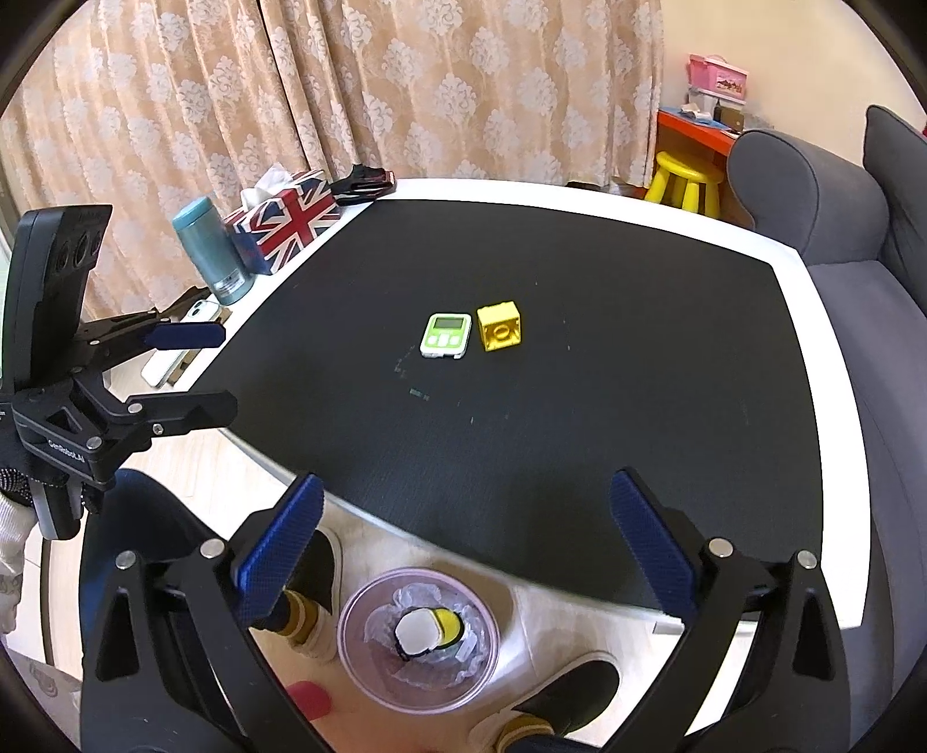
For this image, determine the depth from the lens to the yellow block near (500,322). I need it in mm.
Approximately 291mm.

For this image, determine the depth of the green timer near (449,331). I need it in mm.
Approximately 318mm.

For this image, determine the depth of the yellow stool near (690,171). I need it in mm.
Approximately 970mm.

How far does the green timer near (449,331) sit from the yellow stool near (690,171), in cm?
Approximately 130cm.

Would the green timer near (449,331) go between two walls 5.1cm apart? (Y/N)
Y.

